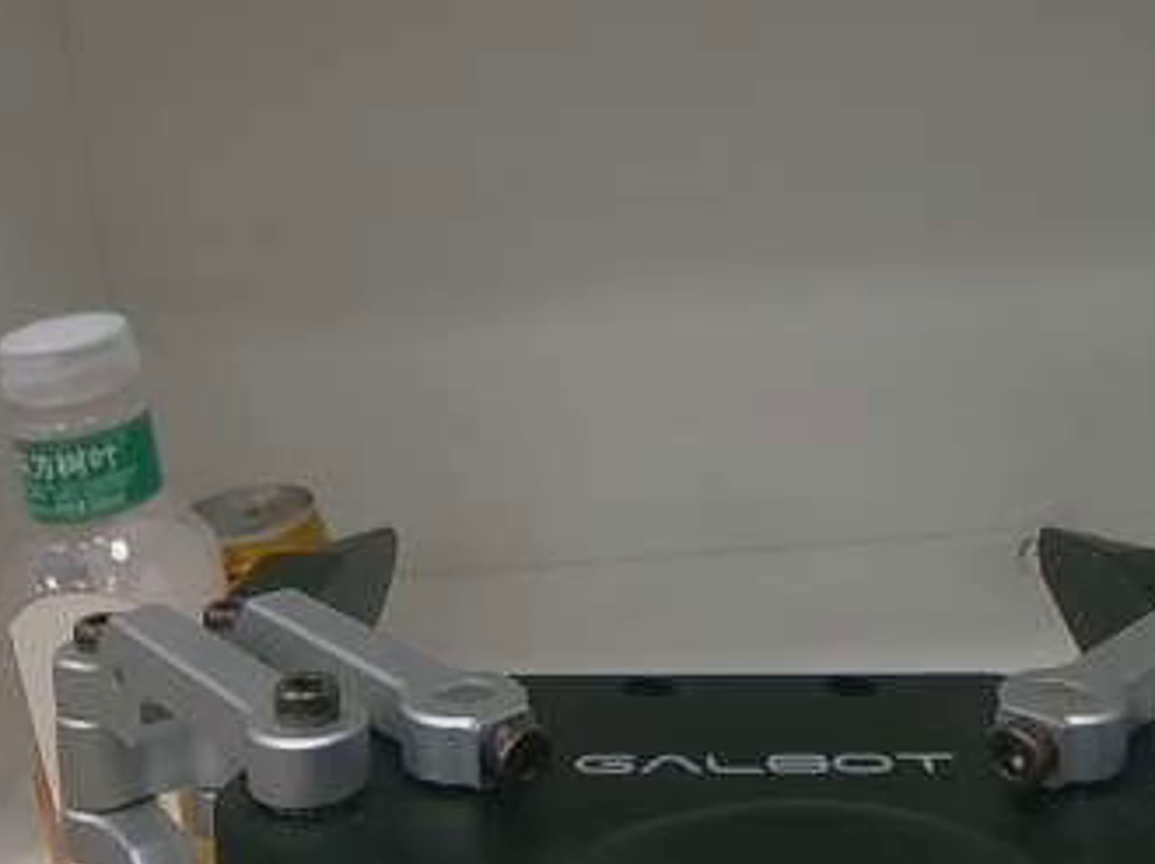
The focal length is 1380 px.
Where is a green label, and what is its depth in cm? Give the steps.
Position in the image: (78, 480)
Edge pixels: (23, 489), (155, 458)
Size in pixels = sqrt((155 - 23)**2 + (489 - 458)**2) = 136 px
True size ~ 3.9 cm
Distance from the camera = focal length * true size / size in pixels = 1380 * 3.9 / 136 = 39.6 cm
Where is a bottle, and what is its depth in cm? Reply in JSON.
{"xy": [110, 543], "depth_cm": 42.6}
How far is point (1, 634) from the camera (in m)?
0.547
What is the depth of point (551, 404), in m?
0.679
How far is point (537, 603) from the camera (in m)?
0.659
